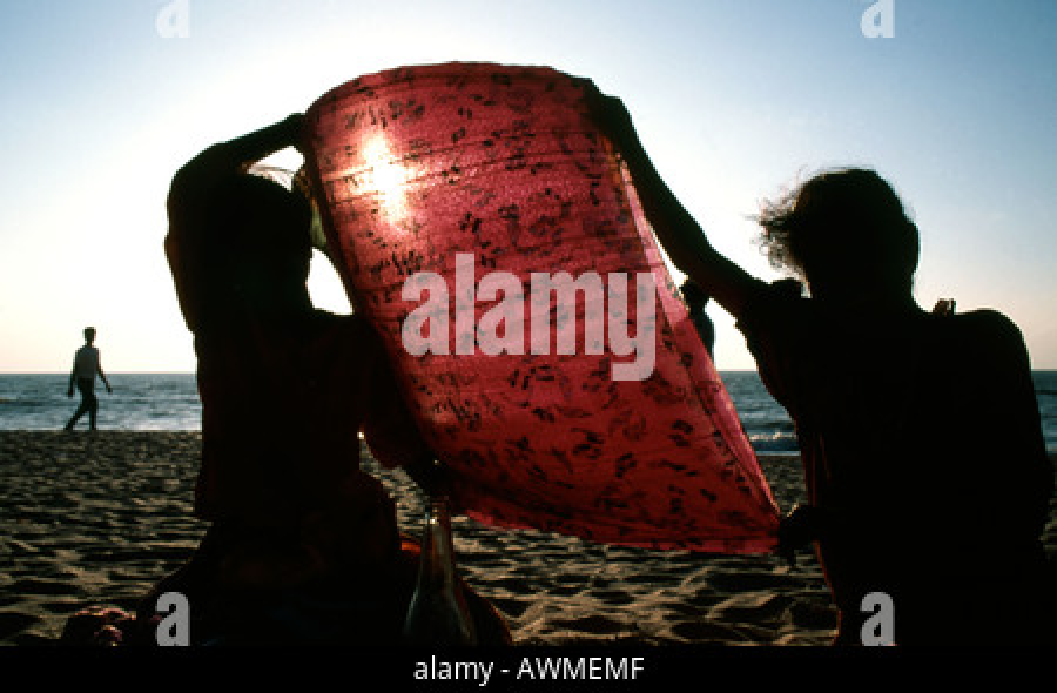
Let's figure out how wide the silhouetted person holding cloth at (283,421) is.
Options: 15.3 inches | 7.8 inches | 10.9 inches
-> 15.3 inches
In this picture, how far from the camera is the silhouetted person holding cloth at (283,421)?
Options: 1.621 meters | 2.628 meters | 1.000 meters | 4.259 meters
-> 1.621 meters
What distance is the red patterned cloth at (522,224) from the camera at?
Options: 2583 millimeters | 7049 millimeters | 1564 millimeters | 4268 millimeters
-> 1564 millimeters
